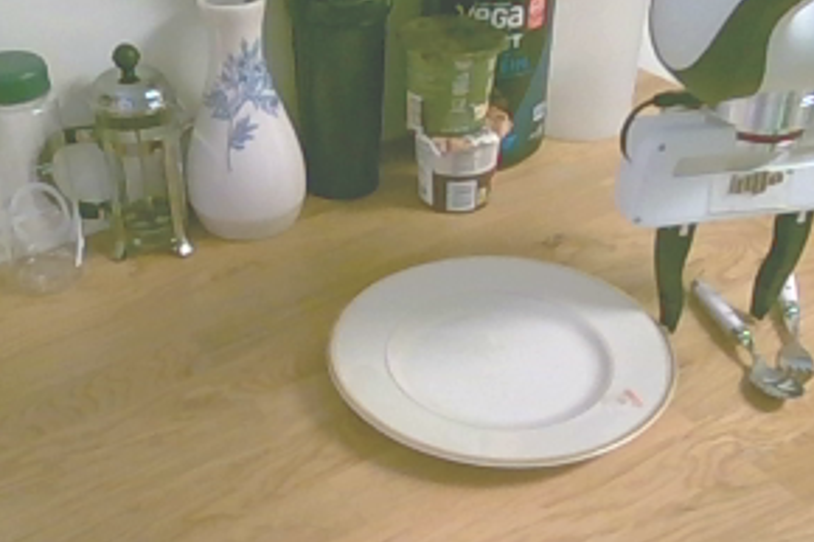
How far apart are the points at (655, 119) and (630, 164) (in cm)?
3.5
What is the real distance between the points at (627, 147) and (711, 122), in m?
0.060
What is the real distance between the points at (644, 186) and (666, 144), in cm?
3.3
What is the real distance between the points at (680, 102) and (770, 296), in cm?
19.6
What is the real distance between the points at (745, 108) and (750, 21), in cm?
17.1
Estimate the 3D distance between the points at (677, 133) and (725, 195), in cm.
6.8
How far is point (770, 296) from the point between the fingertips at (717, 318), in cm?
4.4
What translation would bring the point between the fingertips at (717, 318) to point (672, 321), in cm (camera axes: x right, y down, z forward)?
-4.2, 0.3, -2.1
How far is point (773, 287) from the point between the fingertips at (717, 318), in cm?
4.8
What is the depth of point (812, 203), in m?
0.819
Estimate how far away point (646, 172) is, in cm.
77.6
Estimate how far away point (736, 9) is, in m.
0.591
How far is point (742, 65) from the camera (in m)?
0.615
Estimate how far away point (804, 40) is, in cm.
61.3
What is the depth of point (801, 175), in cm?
80.3
